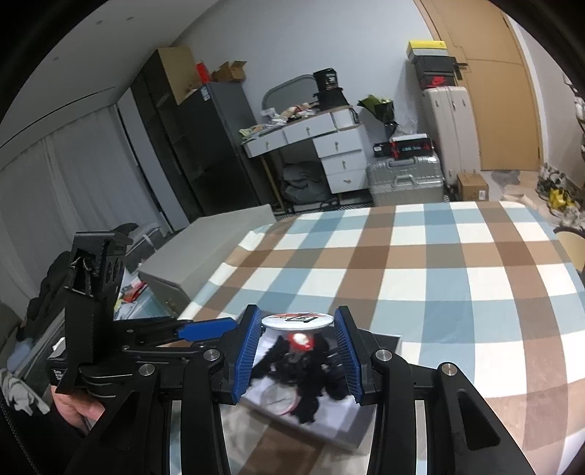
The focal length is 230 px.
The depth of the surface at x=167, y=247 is 0.7 metres.
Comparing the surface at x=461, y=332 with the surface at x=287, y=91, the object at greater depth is the surface at x=287, y=91.
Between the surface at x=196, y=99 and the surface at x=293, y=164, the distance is 1.1 metres.
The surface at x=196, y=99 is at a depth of 1.5 metres.
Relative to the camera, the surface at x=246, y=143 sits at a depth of 1.7 metres.
